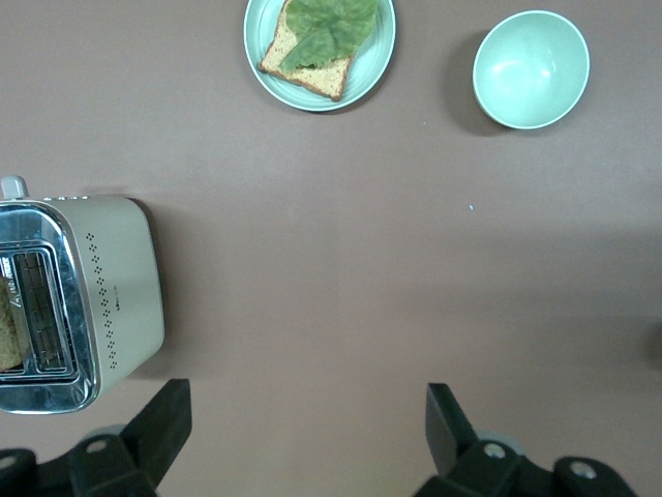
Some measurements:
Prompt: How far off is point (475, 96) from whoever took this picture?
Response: 53.7 cm

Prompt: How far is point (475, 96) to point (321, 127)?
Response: 21.2 cm

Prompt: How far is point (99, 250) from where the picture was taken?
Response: 47.4 cm

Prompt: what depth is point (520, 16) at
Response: 47.7 cm

